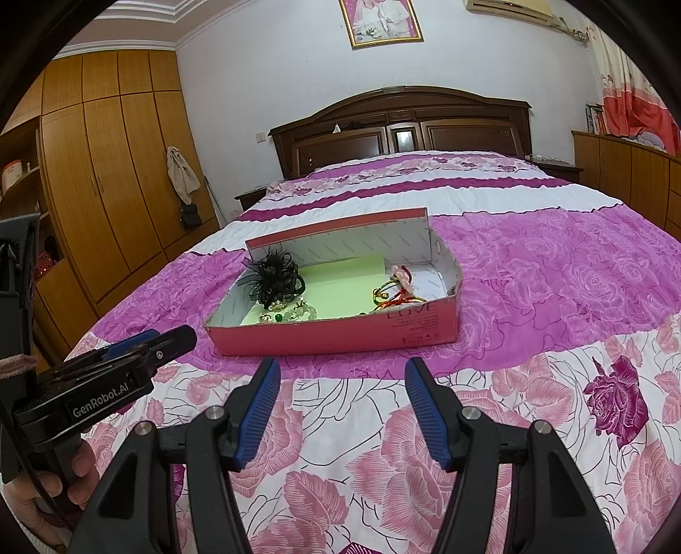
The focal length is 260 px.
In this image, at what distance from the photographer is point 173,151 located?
65.50 inches

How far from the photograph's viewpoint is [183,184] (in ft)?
5.990

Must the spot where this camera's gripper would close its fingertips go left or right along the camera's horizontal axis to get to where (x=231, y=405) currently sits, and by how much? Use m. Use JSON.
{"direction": "left", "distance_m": 0.038}

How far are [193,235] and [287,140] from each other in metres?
1.177

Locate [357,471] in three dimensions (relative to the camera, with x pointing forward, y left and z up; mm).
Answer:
(148, -11, -119)

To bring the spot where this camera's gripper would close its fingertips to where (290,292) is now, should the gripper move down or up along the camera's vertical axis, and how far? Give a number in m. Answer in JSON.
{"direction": "up", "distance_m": 0.041}

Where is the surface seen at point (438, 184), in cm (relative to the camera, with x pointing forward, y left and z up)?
(79.1, -33.0, 38.1)

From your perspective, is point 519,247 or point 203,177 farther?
point 203,177

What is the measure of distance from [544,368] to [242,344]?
29.8 cm

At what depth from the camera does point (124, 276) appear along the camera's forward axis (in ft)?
4.676

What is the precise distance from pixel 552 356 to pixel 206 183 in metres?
2.746

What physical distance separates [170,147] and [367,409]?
249.9 cm

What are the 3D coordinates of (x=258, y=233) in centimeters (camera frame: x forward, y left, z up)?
(76.7, 25.6, 19.5)

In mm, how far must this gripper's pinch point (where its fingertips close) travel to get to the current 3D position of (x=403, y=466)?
87

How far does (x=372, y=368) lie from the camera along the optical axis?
22.6 cm

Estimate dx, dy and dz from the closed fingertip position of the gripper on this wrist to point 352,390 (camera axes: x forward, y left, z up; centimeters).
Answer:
(8.3, -0.8, -4.3)

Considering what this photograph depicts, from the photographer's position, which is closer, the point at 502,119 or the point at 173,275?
the point at 173,275

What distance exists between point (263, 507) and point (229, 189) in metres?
2.554

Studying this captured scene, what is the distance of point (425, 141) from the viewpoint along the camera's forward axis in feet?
4.962

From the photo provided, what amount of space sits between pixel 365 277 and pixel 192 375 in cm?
26.3

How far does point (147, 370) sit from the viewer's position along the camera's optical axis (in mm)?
107

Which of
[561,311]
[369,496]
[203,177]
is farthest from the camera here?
[203,177]

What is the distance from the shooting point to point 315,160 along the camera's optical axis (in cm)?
176.3

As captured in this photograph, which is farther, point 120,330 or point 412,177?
point 412,177

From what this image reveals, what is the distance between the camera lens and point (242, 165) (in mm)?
2009

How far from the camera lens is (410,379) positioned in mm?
105

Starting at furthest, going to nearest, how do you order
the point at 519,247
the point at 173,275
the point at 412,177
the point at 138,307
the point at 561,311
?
the point at 412,177 → the point at 173,275 → the point at 138,307 → the point at 519,247 → the point at 561,311
